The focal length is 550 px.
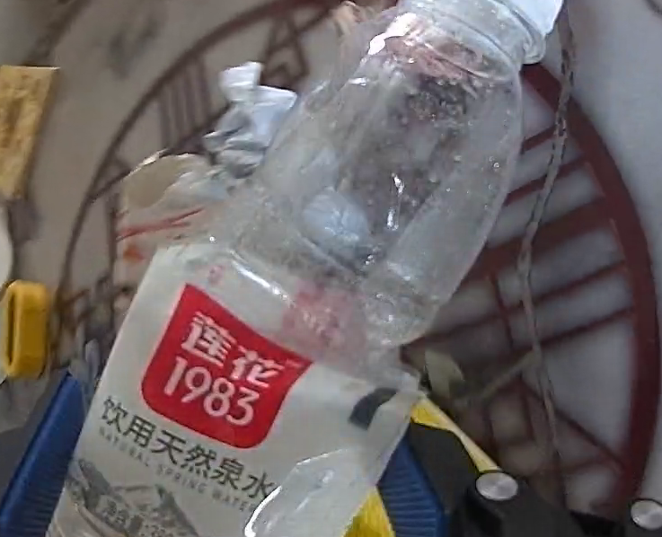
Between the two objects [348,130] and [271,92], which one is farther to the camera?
[271,92]

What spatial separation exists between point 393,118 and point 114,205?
33.7cm

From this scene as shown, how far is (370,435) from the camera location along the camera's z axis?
9.4cm

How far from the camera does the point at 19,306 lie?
417mm

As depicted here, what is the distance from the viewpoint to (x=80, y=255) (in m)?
0.411

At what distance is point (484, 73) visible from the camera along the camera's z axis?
0.101 m

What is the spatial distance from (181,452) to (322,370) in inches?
1.13

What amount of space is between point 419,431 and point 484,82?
0.223 feet

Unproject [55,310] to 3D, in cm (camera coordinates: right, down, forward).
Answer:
(-23.3, 3.8, 42.9)

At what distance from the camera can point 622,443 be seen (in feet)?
0.562

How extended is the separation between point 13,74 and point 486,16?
66.4cm

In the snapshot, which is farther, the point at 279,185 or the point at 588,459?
the point at 588,459

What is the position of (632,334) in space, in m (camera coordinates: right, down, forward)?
(0.109, 0.024, 0.175)

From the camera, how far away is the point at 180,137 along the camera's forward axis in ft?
1.141

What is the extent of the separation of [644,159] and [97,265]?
0.364 metres

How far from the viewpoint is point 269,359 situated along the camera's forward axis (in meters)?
0.090

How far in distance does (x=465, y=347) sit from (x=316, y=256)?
0.136 m

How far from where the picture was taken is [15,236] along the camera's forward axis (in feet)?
1.669

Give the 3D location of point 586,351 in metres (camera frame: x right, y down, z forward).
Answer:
(0.094, 0.030, 0.185)

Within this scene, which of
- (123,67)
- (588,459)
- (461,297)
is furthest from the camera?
(123,67)

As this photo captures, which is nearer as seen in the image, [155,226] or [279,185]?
[279,185]

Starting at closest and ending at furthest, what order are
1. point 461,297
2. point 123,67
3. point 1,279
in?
point 461,297, point 123,67, point 1,279

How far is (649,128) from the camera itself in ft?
0.579
